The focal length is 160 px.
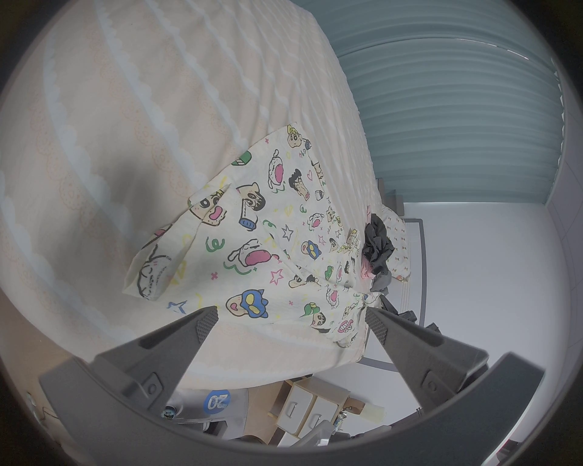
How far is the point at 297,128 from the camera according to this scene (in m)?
0.26

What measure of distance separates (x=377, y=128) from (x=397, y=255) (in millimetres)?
1161

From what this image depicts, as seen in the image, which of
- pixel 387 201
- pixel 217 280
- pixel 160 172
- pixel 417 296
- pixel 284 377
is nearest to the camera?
pixel 160 172

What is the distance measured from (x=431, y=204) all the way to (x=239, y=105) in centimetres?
215.1

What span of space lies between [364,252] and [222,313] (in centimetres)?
71.6

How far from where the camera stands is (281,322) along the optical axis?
0.24m

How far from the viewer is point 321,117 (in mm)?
375

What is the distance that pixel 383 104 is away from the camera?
3.141 ft

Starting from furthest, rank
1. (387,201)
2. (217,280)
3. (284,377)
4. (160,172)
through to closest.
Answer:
(387,201), (284,377), (217,280), (160,172)

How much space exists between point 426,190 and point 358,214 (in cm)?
151.3

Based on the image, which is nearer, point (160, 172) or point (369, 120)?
point (160, 172)

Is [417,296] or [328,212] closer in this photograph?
[328,212]

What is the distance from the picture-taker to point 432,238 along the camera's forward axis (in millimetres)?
1238

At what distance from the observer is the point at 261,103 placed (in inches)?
7.72

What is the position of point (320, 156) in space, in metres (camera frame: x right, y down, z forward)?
(0.072, -0.189, 0.358)

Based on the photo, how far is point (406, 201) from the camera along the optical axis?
1692 millimetres

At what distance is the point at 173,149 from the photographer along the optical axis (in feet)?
0.37

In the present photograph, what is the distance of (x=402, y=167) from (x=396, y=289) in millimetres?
1213

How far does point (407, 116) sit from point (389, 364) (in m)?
2.00

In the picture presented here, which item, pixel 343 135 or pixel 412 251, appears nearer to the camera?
pixel 343 135

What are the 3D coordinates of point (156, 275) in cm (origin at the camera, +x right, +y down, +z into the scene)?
(-11.1, 3.5, 10.3)

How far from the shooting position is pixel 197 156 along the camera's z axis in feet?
0.44

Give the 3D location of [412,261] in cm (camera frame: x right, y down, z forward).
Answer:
(113.1, 26.4, 122.5)
